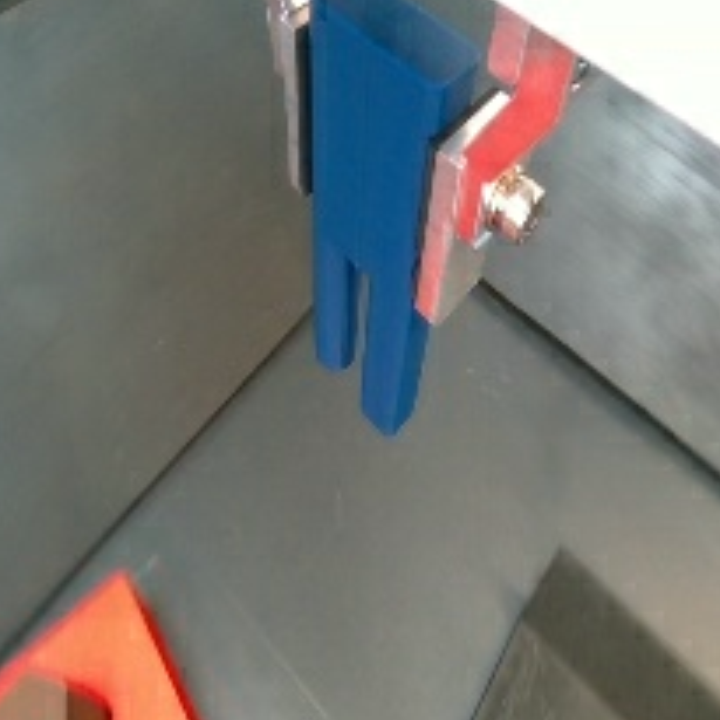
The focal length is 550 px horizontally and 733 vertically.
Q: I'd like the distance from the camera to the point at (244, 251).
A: 0.368m.
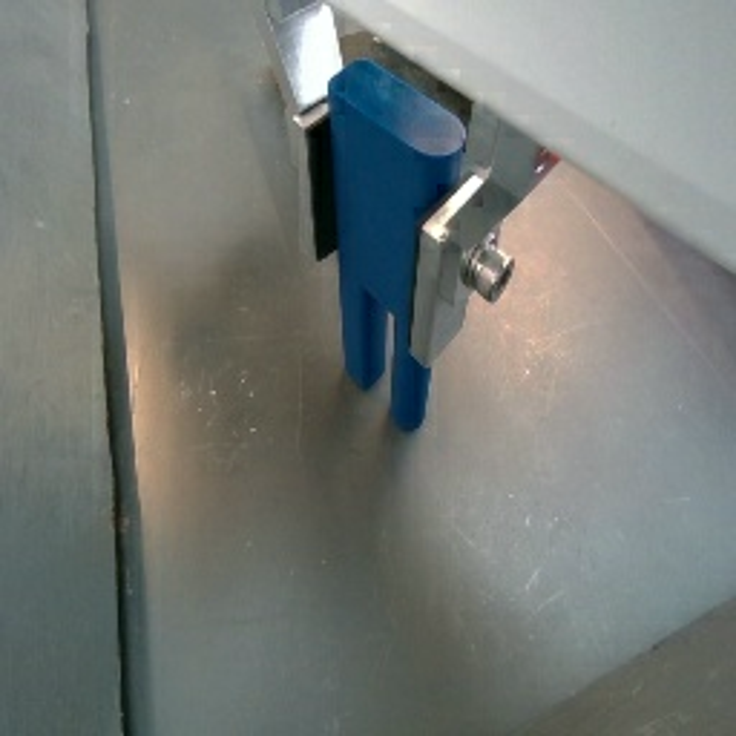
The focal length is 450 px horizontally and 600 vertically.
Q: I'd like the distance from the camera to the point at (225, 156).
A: 0.273m.
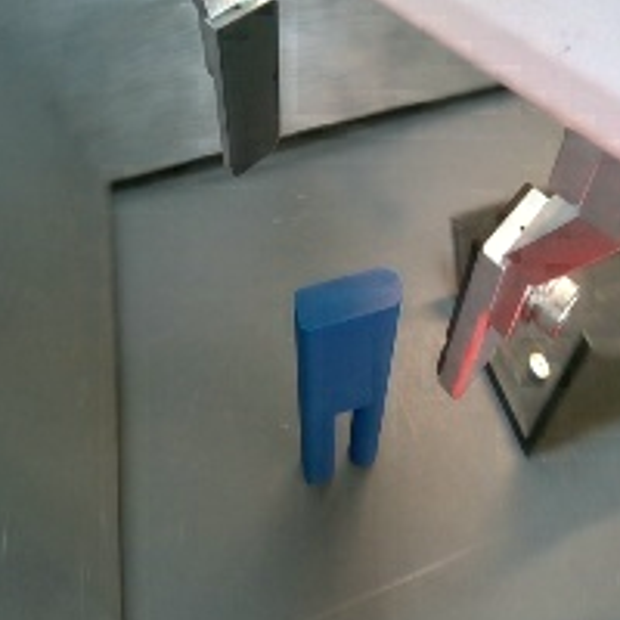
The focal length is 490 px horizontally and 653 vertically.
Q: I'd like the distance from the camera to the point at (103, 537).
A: 0.221m.
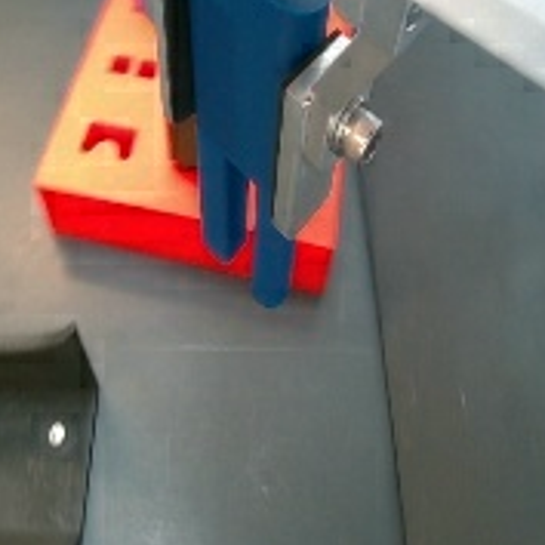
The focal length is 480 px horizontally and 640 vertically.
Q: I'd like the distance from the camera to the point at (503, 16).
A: 0.071m.
